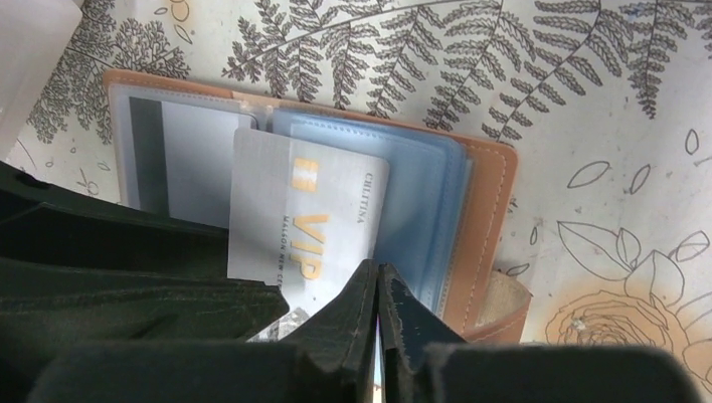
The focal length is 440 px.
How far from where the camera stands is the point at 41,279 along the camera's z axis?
114 millimetres

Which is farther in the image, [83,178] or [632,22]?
[83,178]

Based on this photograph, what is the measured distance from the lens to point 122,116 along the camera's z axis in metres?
0.186

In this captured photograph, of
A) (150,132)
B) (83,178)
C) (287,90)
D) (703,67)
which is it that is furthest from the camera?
(83,178)

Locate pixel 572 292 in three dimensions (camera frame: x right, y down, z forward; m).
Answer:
(0.069, 0.029, 0.133)

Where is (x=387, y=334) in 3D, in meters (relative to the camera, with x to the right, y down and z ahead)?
(0.006, 0.026, 0.085)

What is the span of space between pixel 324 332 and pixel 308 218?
0.220 ft

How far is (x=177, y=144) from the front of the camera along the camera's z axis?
176mm

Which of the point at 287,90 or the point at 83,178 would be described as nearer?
the point at 287,90

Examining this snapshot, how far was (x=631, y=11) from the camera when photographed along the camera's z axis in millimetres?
109

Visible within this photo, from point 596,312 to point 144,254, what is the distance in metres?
0.155

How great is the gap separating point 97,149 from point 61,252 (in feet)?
0.241

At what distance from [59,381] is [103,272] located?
0.105m

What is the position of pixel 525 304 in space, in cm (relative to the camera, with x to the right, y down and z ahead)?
(5.6, 3.4, 13.9)

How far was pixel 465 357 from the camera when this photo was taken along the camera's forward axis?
0.032 metres

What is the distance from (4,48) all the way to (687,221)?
224 millimetres

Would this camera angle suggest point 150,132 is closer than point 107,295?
No

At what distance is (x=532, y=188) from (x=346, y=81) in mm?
69

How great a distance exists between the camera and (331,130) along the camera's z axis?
0.465ft

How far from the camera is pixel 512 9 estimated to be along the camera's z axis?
121 mm

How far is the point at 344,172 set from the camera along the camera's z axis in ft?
0.457

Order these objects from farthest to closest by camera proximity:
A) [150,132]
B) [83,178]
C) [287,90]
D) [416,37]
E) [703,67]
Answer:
[83,178], [150,132], [287,90], [416,37], [703,67]

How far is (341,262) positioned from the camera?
0.148m
